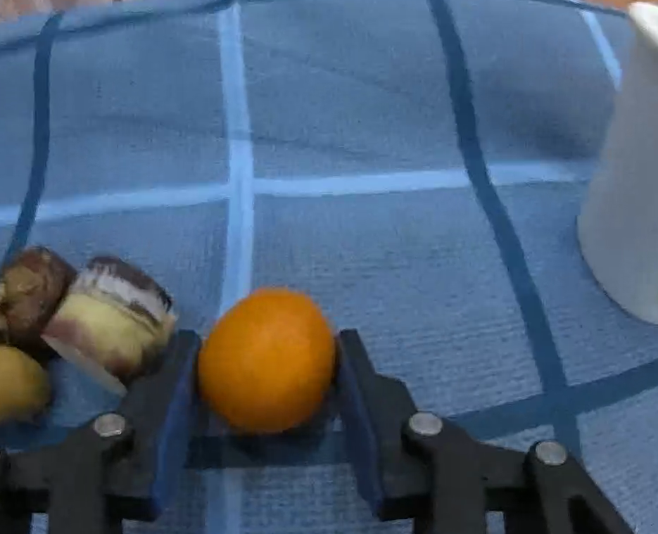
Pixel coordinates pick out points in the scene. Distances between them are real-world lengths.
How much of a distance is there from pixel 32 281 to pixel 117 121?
0.097 meters

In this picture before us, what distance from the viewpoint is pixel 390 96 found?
0.183 m

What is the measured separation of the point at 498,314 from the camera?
0.467 feet

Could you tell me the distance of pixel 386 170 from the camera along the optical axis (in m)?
0.181

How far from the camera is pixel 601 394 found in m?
0.124

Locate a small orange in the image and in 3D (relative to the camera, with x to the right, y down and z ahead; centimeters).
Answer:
(268, 359), at (-1.4, 2.3, 10.2)

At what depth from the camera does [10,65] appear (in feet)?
0.561

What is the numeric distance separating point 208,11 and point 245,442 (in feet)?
0.622

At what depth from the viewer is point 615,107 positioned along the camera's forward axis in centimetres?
12.7

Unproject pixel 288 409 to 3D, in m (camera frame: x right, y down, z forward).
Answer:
(-0.009, 0.036, 0.104)

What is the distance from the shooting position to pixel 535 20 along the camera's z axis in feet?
0.602

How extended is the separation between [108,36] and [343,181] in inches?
5.59

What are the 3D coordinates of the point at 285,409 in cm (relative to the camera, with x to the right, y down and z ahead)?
(-1.0, 3.6, 10.3)

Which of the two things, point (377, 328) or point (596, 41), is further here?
point (596, 41)

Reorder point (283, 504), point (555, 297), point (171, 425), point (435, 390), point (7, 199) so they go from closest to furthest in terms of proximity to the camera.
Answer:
point (171, 425) → point (283, 504) → point (435, 390) → point (555, 297) → point (7, 199)

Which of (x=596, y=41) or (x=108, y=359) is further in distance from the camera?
(x=596, y=41)

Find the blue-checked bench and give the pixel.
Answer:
[348,148]

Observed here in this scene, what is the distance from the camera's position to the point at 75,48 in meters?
0.174

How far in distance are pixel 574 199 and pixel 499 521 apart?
0.143m
